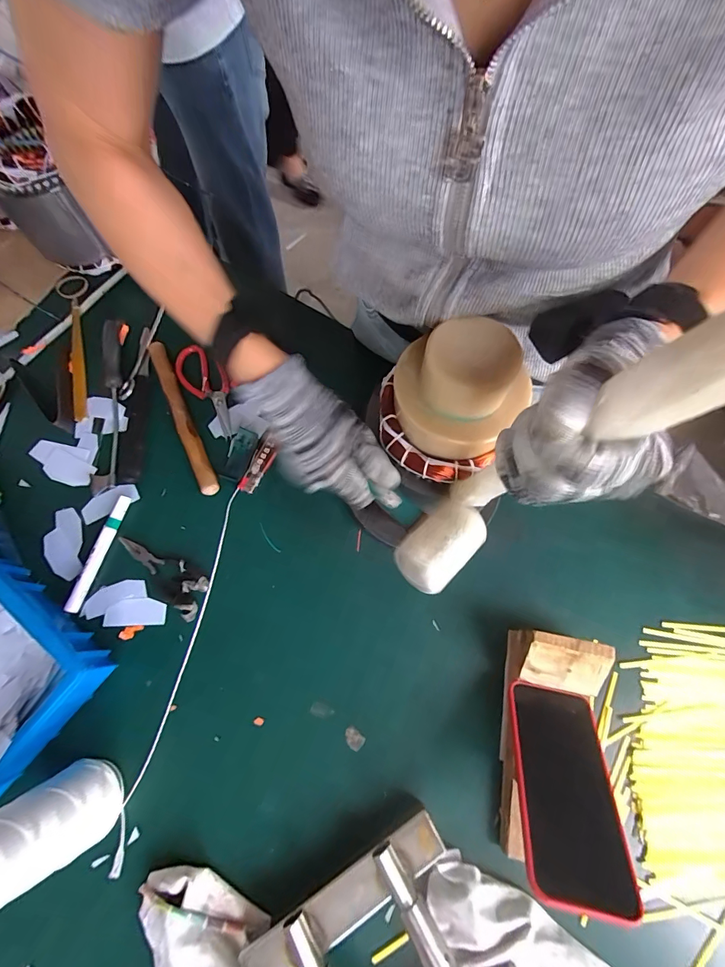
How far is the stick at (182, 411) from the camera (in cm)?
54.1
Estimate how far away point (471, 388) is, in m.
0.296
